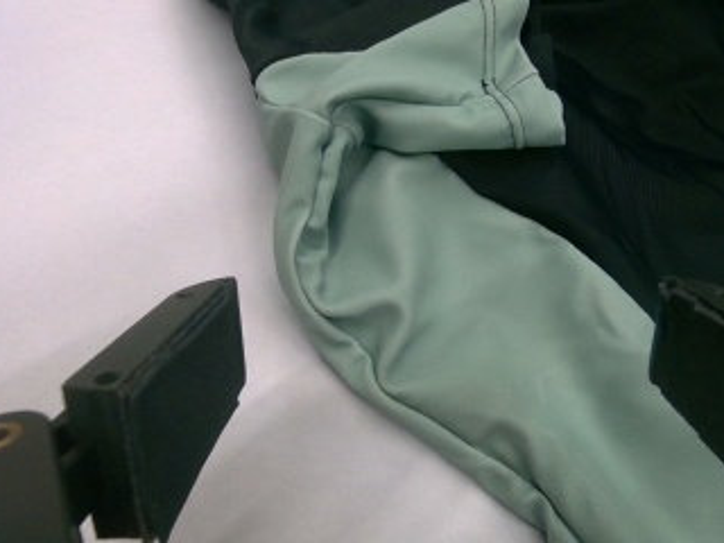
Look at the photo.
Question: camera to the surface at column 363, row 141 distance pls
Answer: About 136 mm.

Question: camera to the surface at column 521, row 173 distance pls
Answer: About 143 mm.

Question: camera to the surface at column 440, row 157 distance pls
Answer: About 140 mm.

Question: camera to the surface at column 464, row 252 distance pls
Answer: About 129 mm.

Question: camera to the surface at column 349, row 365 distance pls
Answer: About 129 mm.

